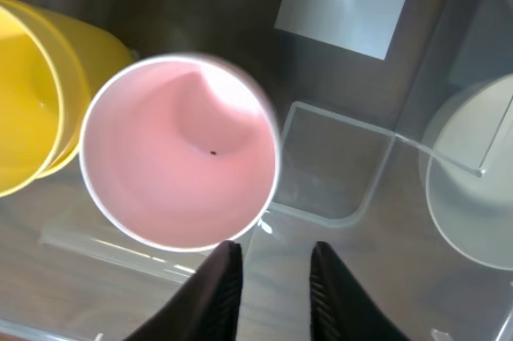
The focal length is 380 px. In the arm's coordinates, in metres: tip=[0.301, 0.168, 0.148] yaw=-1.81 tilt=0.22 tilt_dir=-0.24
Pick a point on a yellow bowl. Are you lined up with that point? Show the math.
Yellow bowl: pixel (11, 64)
Going straight down, the gripper lands at: (272, 137)
Offset right in the picture ~ -0.131 m
Offset up in the picture ~ 0.049 m
Picture right, in the arm's axes = (cos(yaw), sin(yaw)) = (cos(-1.81), sin(-1.81)) = (-0.237, -0.972)
Picture up, in the arm's axes = (-sin(yaw), cos(yaw)) = (0.972, -0.237)
Move = offset right * picture right + offset up * picture up = -0.131 * (-0.237, -0.972) + 0.049 * (0.972, -0.237) = (0.079, 0.116) m
Target = tip + move = (0.301, 0.168) + (0.079, 0.116) = (0.380, 0.284) m
Length of the move = sqrt(0.079**2 + 0.116**2) = 0.140 m
Lined up (within 0.02 m)? 0.140 >= 0.02, so no
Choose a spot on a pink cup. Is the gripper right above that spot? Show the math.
Pink cup: pixel (180, 146)
Going straight down, the gripper lands at: (272, 137)
Offset right in the picture ~ -0.051 m
Offset up in the picture ~ 0.004 m
Picture right, in the arm's axes = (cos(yaw), sin(yaw)) = (cos(-1.81), sin(-1.81)) = (-0.237, -0.972)
Picture up, in the arm's axes = (-sin(yaw), cos(yaw)) = (0.972, -0.237)
Move = offset right * picture right + offset up * picture up = -0.051 * (-0.237, -0.972) + 0.004 * (0.972, -0.237) = (0.016, 0.049) m
Target = tip + move = (0.301, 0.168) + (0.016, 0.049) = (0.317, 0.217) m
Length of the move = sqrt(0.016**2 + 0.049**2) = 0.052 m
Lined up (within 0.02 m)? 0.052 >= 0.02, so no
